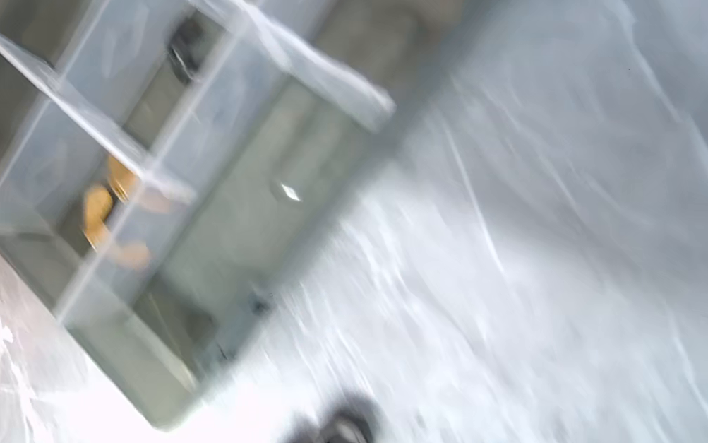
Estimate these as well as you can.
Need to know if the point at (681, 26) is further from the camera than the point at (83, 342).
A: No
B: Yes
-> B
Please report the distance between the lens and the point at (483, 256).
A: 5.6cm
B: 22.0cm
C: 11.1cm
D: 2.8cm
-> B
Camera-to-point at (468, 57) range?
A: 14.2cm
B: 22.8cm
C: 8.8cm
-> B
